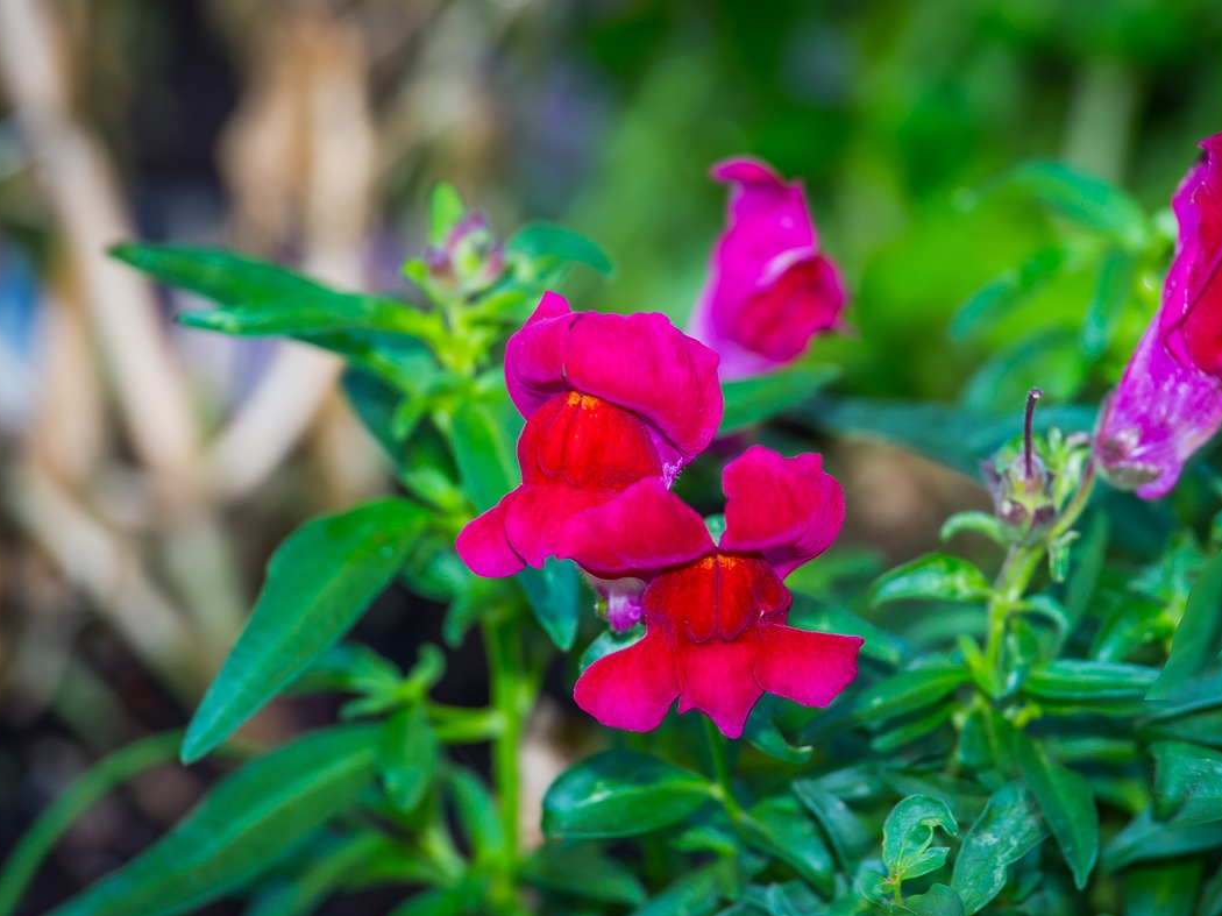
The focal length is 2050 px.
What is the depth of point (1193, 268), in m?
0.186
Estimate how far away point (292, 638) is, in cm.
19.4
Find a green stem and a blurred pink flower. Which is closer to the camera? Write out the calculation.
Green stem: pixel (509, 728), depth ≈ 22.5 cm
Blurred pink flower: pixel (1205, 325), depth ≈ 18.7 cm
Depths: 18.7 < 22.5
Answer: blurred pink flower
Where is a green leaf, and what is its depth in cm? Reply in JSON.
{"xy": [222, 837], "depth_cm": 21.5}
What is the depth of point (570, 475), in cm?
18.0
